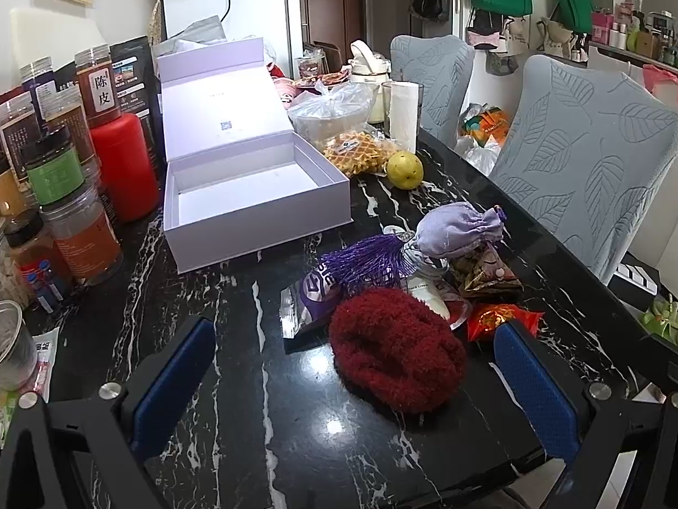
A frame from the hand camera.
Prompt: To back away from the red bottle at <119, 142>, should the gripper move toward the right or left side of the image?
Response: right

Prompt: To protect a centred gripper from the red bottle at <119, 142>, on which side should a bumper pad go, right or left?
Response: left

